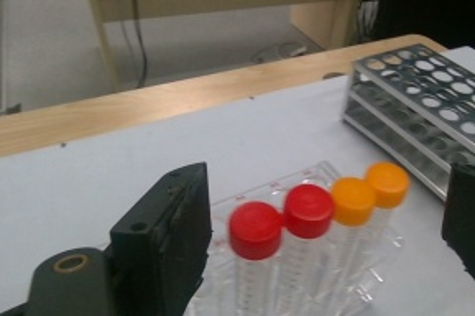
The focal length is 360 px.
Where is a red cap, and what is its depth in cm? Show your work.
Position in the image: (309, 204)
Edge pixels: (308, 185), (308, 237)
Apparent size = 237 − 185 = 52 px
Physical size ≈ 2.1 cm
Distance from the camera = focal length × physical size / apparent size = 360 × 2.1 / 52 = 14.5 cm
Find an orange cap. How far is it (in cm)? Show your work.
Position in the image: (387, 176)
Edge pixels: (381, 163), (398, 204)
Apparent size = √((398 − 381)² + (204 − 163)²) = 44 px
Physical size ≈ 2.1 cm
Distance from the camera = focal length × physical size / apparent size = 360 × 2.1 / 44 = 17.2 cm
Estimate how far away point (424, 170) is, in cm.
32.4
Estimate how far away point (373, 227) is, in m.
0.18
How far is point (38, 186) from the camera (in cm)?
29.7
